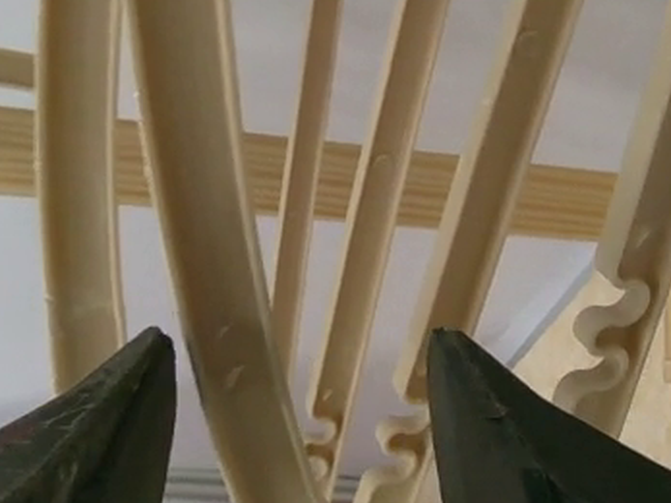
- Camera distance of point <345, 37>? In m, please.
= 0.618
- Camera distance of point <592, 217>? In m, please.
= 0.560
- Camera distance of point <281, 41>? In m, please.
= 0.613
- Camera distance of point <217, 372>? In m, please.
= 0.123
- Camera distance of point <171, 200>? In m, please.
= 0.113
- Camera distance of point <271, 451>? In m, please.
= 0.132
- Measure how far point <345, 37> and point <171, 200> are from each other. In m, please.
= 0.528
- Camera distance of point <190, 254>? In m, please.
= 0.116
